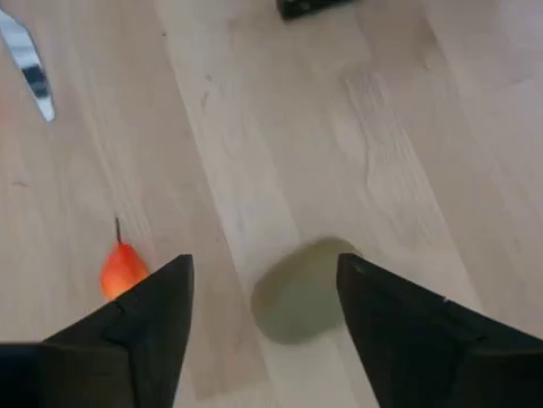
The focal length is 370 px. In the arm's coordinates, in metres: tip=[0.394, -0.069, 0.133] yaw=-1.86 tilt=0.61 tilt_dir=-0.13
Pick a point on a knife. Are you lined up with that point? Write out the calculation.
Knife: at (15, 34)
Going straight down, the gripper lands at: (266, 280)
Error right in the image ≈ -0.190 m
Error up in the image ≈ 0.186 m
Image right, in the arm's axes = (cos(yaw), sin(yaw)) = (cos(-1.86), sin(-1.86)) = (-0.285, -0.958)
Image up, in the arm's axes = (-sin(yaw), cos(yaw)) = (0.958, -0.285)
Move = error right × image right + error up × image up = -0.190 × (-0.285, -0.958) + 0.186 × (0.958, -0.285) = (0.232, 0.129) m
New position = tip + move = (0.394, -0.069) + (0.232, 0.129) = (0.626, 0.060) m
Distance to move = √(0.232² + 0.129²) = 0.265 m
Lined up (within 0.02 m)? 0.265 ≥ 0.02, so no
